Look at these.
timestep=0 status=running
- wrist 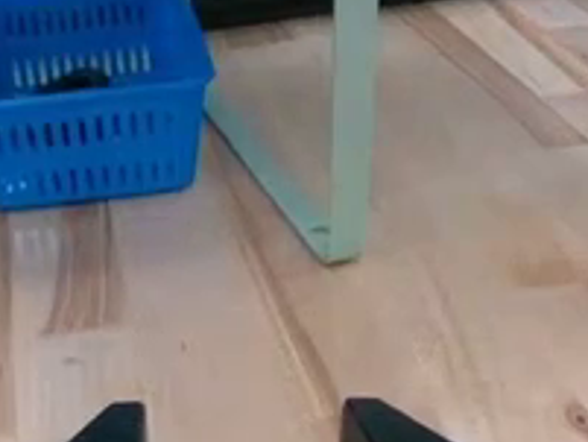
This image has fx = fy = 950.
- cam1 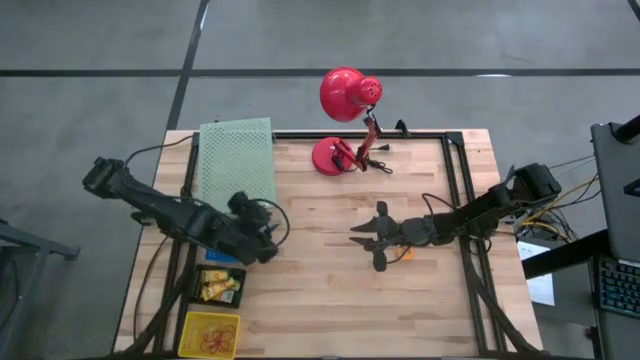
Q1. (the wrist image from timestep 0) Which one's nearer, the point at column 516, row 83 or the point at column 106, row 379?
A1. the point at column 106, row 379

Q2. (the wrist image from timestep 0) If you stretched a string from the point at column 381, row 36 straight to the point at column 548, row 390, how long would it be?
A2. 30.4 cm

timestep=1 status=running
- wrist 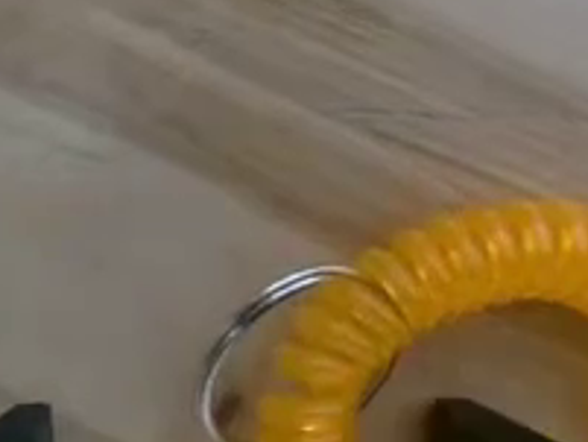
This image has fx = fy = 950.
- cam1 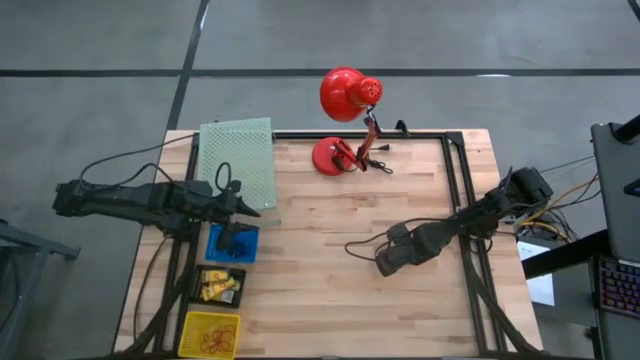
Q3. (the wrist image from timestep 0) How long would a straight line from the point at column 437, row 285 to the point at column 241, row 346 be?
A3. 7.9 cm

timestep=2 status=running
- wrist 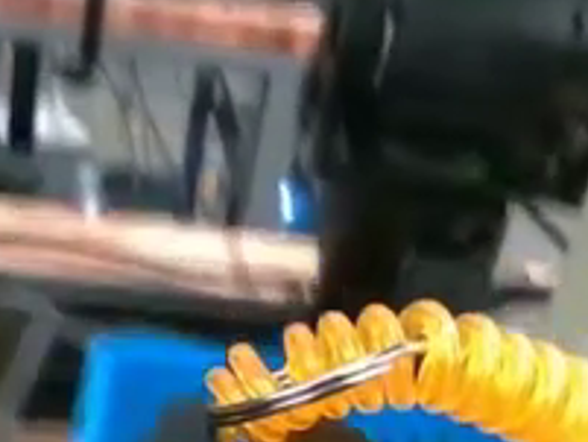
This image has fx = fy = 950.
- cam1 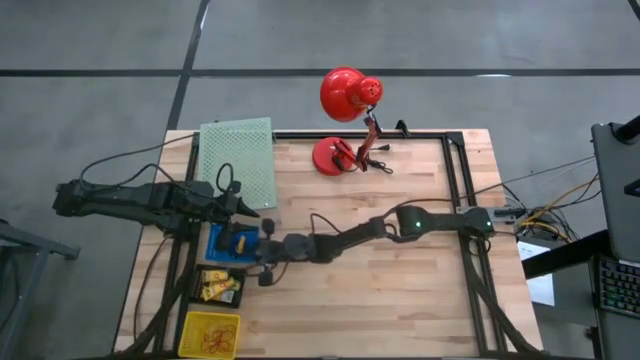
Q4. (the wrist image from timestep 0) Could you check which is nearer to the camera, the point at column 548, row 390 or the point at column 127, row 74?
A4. the point at column 548, row 390

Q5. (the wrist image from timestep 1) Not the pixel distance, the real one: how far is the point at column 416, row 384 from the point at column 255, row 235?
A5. 2.6 cm

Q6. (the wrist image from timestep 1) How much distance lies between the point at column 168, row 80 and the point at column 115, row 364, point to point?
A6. 3.4 cm

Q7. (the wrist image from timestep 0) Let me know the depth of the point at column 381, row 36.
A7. 56.9 cm

